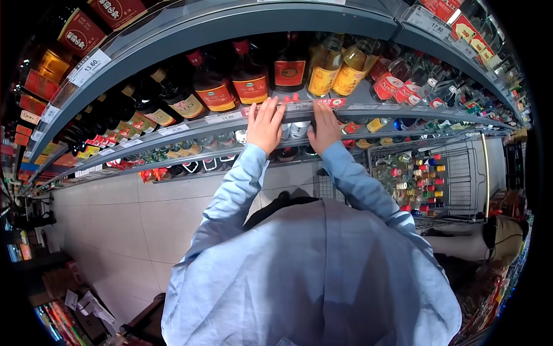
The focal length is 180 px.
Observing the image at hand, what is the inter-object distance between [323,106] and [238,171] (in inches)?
10.37

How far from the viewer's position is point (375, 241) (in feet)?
0.623

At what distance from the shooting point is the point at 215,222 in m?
0.350

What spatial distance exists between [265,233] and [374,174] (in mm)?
710

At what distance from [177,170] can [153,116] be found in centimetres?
75.5

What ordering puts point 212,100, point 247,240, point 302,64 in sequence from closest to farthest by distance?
point 247,240
point 302,64
point 212,100

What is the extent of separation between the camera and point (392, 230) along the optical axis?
209 millimetres

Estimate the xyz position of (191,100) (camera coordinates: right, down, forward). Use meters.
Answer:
(-0.183, -0.172, 0.378)

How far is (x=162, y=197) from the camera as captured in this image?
4.391 ft

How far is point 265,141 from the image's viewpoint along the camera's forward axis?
421 millimetres

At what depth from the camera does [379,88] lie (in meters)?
0.408

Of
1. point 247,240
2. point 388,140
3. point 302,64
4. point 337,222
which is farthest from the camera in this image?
point 388,140

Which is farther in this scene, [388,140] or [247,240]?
[388,140]

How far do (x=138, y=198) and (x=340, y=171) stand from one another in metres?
1.703

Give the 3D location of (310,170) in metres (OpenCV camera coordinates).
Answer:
(0.318, -0.007, 1.286)

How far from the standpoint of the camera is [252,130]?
42.6 centimetres

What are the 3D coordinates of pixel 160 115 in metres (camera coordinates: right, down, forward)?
(-0.285, -0.147, 0.393)

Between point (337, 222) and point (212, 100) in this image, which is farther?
point (212, 100)

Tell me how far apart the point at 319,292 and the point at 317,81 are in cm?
43.1

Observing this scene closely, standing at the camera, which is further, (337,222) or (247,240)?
(337,222)

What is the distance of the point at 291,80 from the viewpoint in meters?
0.424

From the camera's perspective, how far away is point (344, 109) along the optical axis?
0.454 meters

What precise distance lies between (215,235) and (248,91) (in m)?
0.323
